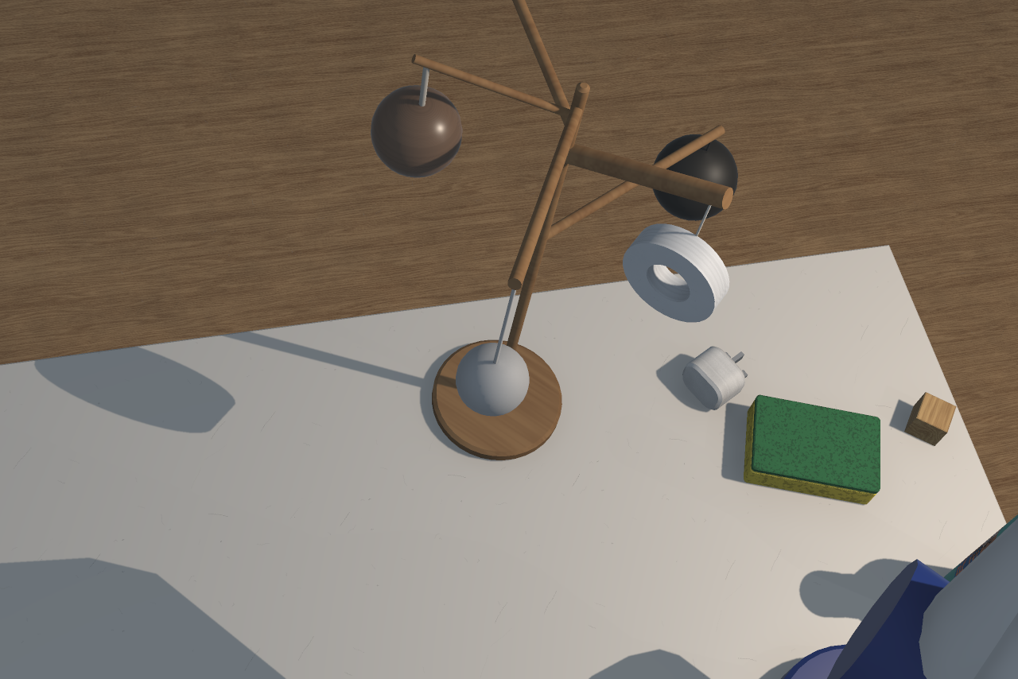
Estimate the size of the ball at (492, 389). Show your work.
True span ≈ 4.1 cm
Opposite edges: (492, 343), (492, 415)
Span in the image = 415 − 343 = 72 px
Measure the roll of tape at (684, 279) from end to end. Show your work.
True span ≈ 6.6 cm
Opposite edges: (633, 240), (718, 304)
Span in the image = √((718 − 633)² + (304 − 240)²) = 106 px
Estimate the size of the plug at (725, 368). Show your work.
True span ≈ 5.6 cm
Opposite edges: (693, 393), (744, 355)
Span in the image = √((744 − 693)² + (393 − 355)²) = 64 px
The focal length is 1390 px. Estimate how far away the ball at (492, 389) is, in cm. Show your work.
Distance = focal length × true span ÷ span in the image = 1390 × 4.1 ÷ 72 = 79.2 cm
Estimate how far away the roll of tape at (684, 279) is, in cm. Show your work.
Distance = focal length × true span ÷ span in the image = 1390 × 6.6 ÷ 106 = 86.5 cm
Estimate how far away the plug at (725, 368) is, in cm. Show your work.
Distance = focal length × true span ÷ span in the image = 1390 × 5.6 ÷ 64 = 121.6 cm
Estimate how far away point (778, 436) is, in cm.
117.8
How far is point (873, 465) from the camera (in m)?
1.177
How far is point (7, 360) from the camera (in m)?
2.121
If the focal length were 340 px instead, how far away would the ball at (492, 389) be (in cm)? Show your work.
Distance = focal length × true span ÷ span in the image = 340 × 4.1 ÷ 72 = 19.4 cm
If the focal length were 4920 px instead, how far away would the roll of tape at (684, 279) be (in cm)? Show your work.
Distance = focal length × true span ÷ span in the image = 4920 × 6.6 ÷ 106 = 306.3 cm
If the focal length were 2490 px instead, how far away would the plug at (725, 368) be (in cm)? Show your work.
Distance = focal length × true span ÷ span in the image = 2490 × 5.6 ÷ 64 = 217.9 cm
